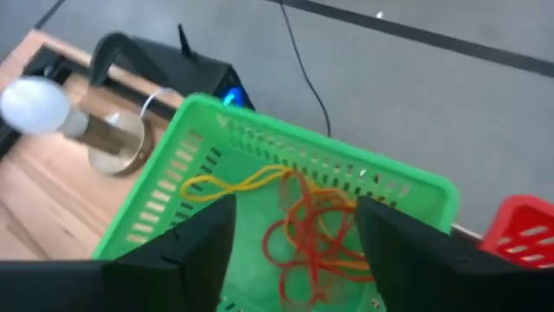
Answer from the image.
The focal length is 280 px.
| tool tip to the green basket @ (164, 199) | 11.4 cm |
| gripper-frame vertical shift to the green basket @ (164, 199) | 3.6 cm down |
